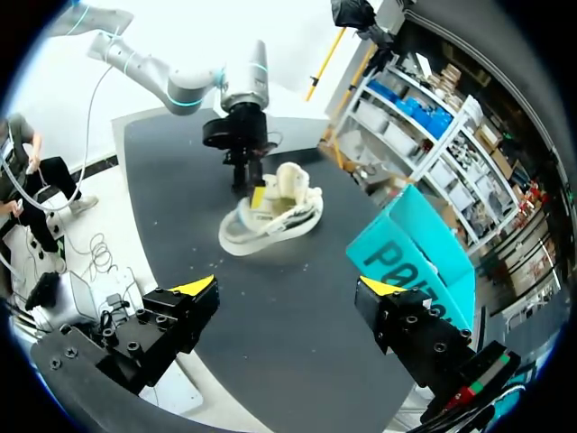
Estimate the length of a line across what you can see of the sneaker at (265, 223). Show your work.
Actual size ~ 20.1 cm
Edge pixels: (235, 254), (308, 181)
Size in the image = sqrt((308 - 235)**2 + (254 - 181)**2) = 103 px
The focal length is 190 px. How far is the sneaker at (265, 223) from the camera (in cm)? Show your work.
Depth = focal length * actual size / size in the image = 190 * 20.1 / 103 = 37.1 cm
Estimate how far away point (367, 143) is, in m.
2.32
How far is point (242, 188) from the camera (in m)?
0.35
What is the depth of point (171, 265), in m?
0.28
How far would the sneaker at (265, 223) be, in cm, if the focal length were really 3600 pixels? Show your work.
Depth = focal length * actual size / size in the image = 3600 * 20.1 / 103 = 702.5 cm
